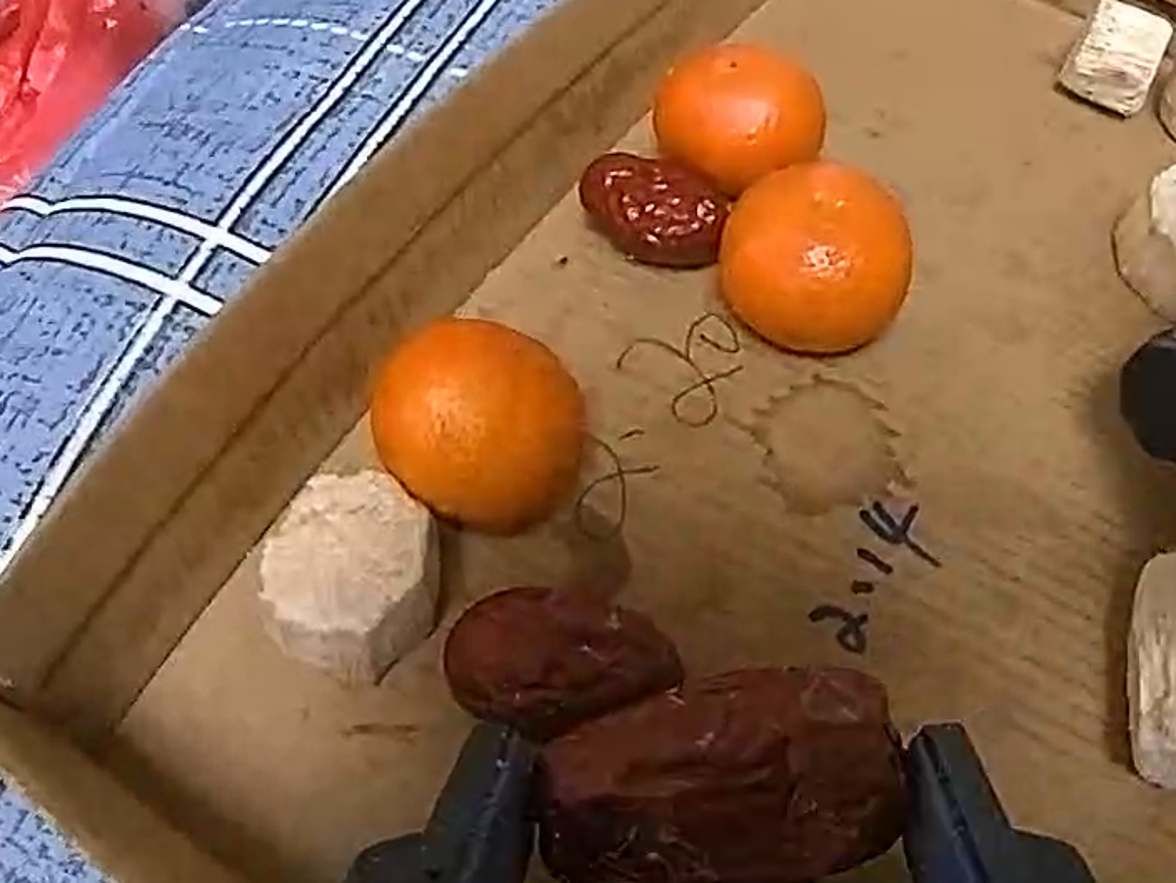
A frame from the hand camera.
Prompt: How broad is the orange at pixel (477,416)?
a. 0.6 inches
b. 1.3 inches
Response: b

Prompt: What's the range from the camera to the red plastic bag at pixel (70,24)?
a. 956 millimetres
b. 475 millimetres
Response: b

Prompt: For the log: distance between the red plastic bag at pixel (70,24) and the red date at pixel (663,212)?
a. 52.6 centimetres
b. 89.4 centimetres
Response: a

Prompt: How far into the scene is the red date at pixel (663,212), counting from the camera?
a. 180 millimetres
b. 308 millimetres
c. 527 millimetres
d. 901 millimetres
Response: a

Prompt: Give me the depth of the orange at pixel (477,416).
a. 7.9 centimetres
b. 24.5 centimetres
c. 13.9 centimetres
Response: c

